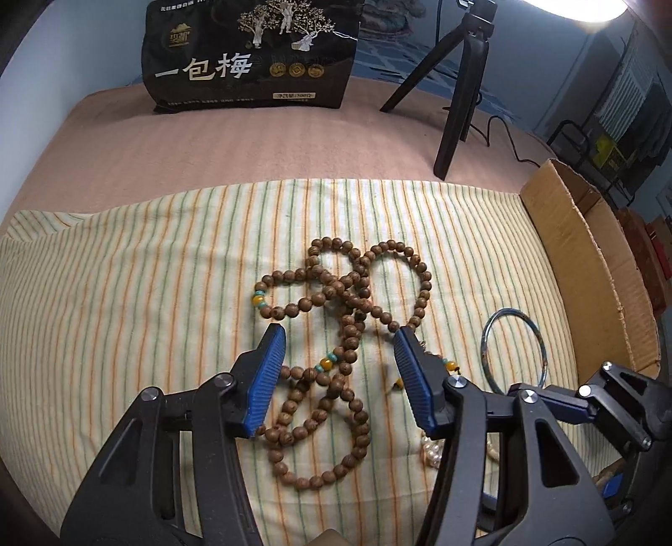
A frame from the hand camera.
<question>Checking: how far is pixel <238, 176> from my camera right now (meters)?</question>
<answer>Approx. 0.178 meters</answer>
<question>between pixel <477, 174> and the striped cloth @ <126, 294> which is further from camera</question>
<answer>Pixel <477, 174></answer>
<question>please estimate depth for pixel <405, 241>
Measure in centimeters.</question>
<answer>Approx. 17.0 centimeters</answer>
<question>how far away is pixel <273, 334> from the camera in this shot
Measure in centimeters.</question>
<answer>Approx. 10.5 centimeters</answer>
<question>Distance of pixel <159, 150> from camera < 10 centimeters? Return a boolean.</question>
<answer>False</answer>
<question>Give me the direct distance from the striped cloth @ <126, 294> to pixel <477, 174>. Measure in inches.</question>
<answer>Approx. 13.3 inches</answer>
